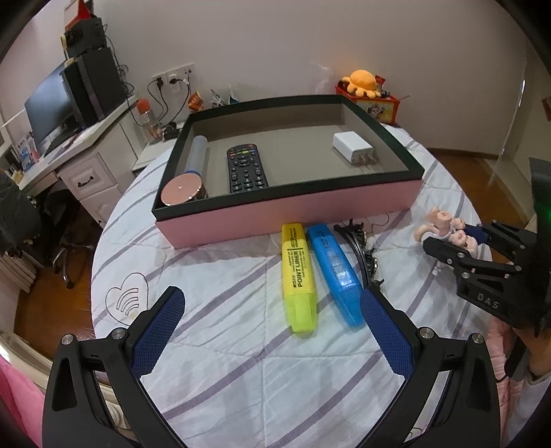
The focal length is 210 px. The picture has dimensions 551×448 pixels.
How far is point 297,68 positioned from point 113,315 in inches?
48.57

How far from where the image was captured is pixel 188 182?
0.626 ft

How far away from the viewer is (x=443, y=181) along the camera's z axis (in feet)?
0.78

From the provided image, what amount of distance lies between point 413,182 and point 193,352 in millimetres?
264

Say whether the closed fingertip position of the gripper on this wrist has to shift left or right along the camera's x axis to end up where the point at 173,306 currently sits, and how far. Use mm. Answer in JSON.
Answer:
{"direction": "left", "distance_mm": 48}

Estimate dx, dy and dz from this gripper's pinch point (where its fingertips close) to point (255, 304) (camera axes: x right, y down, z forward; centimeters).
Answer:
(-1.3, 3.0, 4.0)

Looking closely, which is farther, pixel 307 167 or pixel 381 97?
pixel 381 97

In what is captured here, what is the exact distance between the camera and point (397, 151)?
0.21 m

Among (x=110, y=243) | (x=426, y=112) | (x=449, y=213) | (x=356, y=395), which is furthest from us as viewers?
(x=426, y=112)

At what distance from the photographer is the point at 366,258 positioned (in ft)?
0.58

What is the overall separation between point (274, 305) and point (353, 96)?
109.9 centimetres

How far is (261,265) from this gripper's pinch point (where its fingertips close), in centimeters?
6.3

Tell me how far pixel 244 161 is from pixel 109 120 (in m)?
0.85

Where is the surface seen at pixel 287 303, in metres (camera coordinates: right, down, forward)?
(0.014, 0.061, 0.161)

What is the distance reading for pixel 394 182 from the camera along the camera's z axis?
181 mm

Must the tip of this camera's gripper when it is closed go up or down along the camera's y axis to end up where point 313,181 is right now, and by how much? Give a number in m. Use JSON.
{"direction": "up", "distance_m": 0.073}

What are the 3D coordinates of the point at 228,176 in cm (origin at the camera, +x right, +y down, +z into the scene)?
(-5.5, -6.5, 27.0)

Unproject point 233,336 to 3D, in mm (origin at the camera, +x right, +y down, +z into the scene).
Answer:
(-30, 88, 153)

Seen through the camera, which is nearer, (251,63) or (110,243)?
(110,243)

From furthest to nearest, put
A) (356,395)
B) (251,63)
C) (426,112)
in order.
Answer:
(426,112) → (251,63) → (356,395)

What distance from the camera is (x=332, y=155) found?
0.28 metres

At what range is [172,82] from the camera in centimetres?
84.2

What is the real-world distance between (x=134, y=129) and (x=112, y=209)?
429 millimetres

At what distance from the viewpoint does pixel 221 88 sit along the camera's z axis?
37.36 inches

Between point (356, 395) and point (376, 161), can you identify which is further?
point (376, 161)

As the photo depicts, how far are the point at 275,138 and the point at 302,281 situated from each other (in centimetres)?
24.2

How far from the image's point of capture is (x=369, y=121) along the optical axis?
0.844 ft
